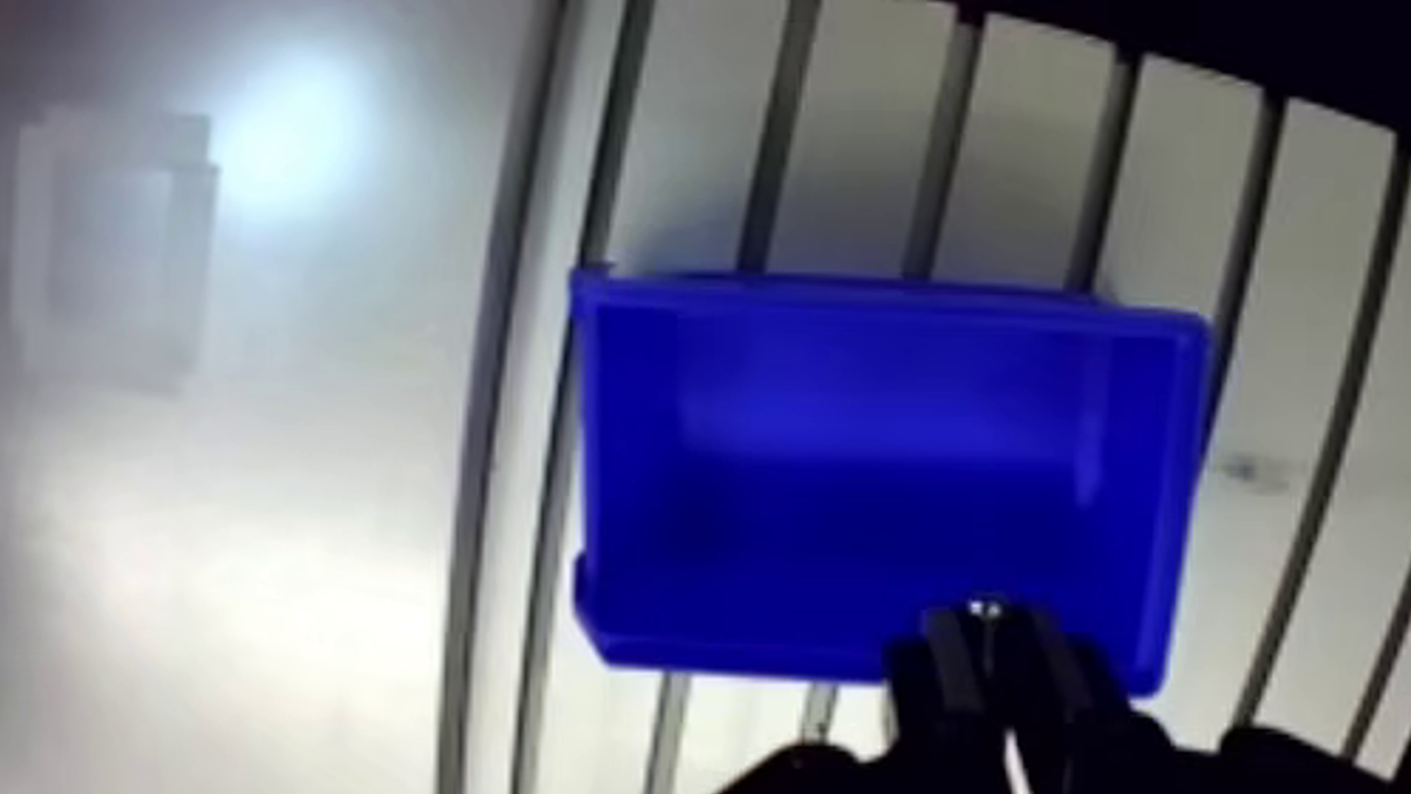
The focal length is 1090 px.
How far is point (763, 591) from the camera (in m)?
0.325
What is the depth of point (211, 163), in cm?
31.2
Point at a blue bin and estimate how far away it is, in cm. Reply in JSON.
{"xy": [885, 449], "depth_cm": 33.9}
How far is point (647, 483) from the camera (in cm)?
33.1
